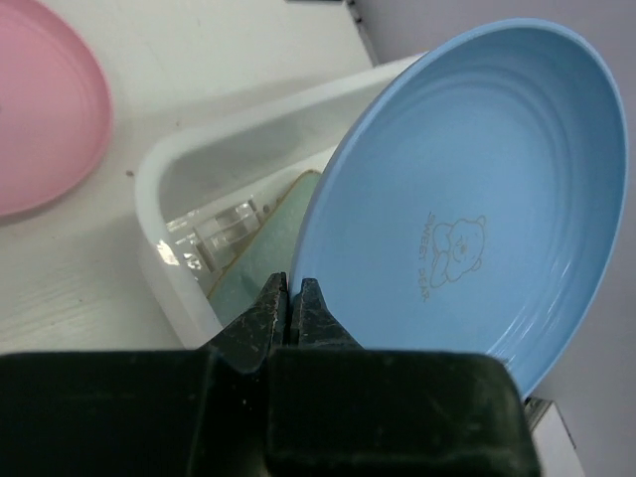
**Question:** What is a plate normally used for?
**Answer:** A plate is normally used for serving and eating food.

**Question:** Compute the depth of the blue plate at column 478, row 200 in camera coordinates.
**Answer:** around 18.7 cm

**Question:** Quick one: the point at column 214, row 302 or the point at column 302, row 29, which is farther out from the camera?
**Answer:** the point at column 302, row 29

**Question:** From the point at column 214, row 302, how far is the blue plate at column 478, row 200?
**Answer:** around 20.6 cm

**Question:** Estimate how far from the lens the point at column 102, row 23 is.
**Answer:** around 36.8 cm

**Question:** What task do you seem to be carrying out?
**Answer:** I seem to be moving a blue plate into or out of a white rack-like container.

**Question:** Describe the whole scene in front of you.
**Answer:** My black gripper is holding a light blue plate with a small bear drawing on it, above a white open container with a greenish, flat item inside. A pink plate, only partly in view, lies to the left on a pale surface. A plain greyish wall or panel is on the right.

